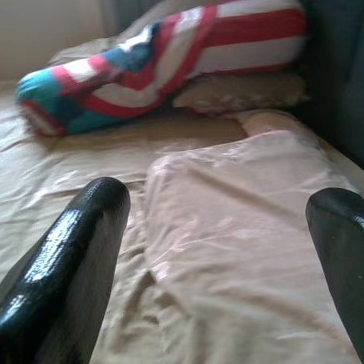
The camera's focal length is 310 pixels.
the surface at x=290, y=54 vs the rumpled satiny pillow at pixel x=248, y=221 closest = The rumpled satiny pillow at pixel x=248, y=221
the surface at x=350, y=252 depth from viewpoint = 75 mm
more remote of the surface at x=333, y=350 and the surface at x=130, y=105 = The surface at x=130, y=105
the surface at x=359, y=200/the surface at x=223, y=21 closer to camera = The surface at x=359, y=200
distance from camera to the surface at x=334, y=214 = 83 mm
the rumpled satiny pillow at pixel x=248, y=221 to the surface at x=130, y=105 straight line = 568 mm
